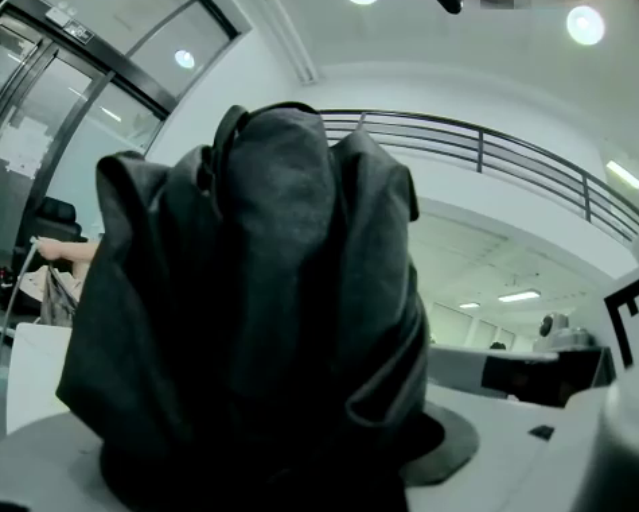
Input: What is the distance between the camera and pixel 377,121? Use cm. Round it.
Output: 248 cm.
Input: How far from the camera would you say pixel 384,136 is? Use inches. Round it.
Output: 94 in.
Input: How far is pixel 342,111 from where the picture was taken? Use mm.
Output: 2680 mm.
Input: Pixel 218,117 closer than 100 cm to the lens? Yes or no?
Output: No.
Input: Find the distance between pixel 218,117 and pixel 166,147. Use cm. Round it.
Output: 88 cm.
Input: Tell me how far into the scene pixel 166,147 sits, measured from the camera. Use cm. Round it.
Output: 191 cm.
